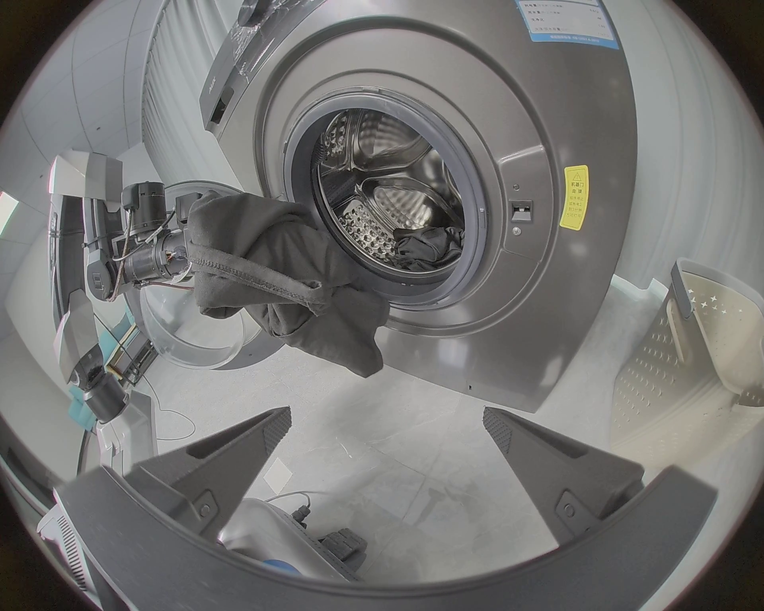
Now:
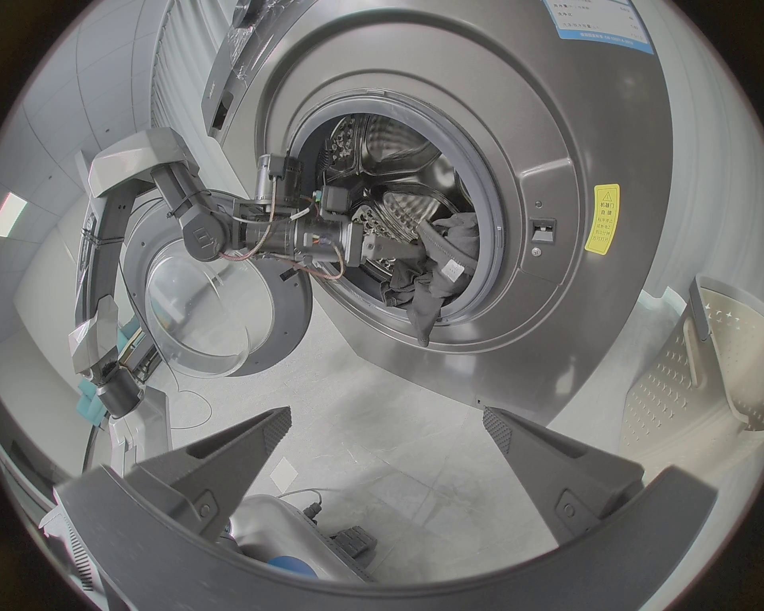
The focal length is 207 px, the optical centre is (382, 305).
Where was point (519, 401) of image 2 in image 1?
[509, 384]
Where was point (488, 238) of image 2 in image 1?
[473, 221]
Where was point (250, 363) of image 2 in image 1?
[243, 355]
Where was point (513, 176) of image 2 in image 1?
[493, 163]
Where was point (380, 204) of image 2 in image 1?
[371, 199]
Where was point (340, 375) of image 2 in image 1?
[332, 369]
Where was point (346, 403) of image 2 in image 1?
[340, 396]
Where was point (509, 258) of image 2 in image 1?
[492, 239]
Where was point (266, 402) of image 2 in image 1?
[259, 399]
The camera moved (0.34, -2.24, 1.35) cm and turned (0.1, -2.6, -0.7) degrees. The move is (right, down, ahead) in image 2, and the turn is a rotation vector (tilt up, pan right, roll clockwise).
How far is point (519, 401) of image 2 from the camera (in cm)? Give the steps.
Same point in image 1: (509, 384)
Lens distortion: too large to triangulate
Depth by eye ≈ 32.1 cm
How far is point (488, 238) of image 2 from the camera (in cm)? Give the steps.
Same point in image 1: (473, 221)
Lens distortion: too large to triangulate
Depth by eye ≈ 17.0 cm
